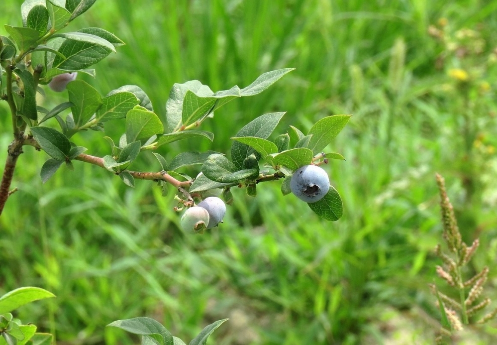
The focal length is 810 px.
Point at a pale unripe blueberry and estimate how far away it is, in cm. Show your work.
Pixel: (310, 183)
Edges: (290, 183), (329, 183)
Apparent size = 329 - 290 = 39 px
Actual size ≈ 1.5 cm
Depth = focal length · actual size / apparent size = 810 · 1.5 / 39 = 31.2 cm
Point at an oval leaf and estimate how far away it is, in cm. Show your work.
Pixel: (255, 131)
Edges: (232, 159), (275, 112)
Apparent size = √((275 - 232)² + (159 - 112)²) = 64 px
Actual size ≈ 2.5 cm
Depth = focal length · actual size / apparent size = 810 · 2.5 / 64 = 31.6 cm
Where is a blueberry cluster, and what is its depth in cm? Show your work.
Pixel: (203, 215)
Edges: (182, 227), (224, 203)
Apparent size = √((224 - 182)² + (227 - 203)²) = 48 px
Actual size ≈ 1.8 cm
Depth = focal length · actual size / apparent size = 810 · 1.8 / 48 = 30.4 cm
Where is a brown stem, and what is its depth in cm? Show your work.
Pixel: (137, 173)
Edges: (74, 158), (189, 185)
Apparent size = √((189 - 74)² + (185 - 158)²) = 118 px
Actual size ≈ 4.7 cm
Depth = focal length · actual size / apparent size = 810 · 4.7 / 118 = 32.3 cm
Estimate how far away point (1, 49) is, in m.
0.314
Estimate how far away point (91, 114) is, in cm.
34.5
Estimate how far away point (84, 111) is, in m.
0.343
